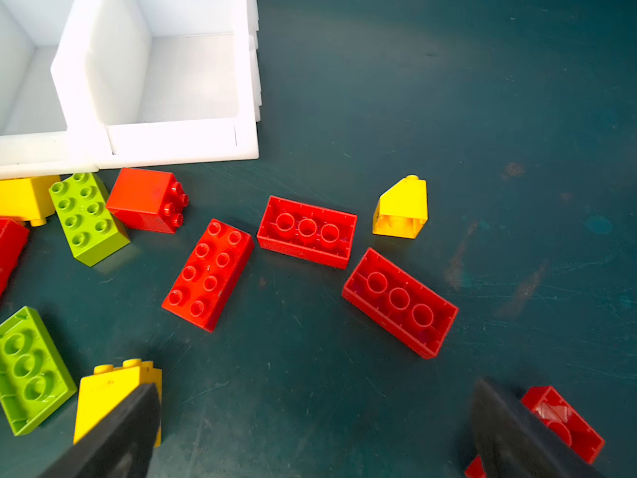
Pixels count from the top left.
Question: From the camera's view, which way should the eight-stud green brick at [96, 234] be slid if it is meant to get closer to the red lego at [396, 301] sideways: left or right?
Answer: Right.

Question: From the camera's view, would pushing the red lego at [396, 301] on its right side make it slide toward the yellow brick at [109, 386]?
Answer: Yes.

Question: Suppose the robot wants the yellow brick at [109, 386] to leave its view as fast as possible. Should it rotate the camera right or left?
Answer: Right.

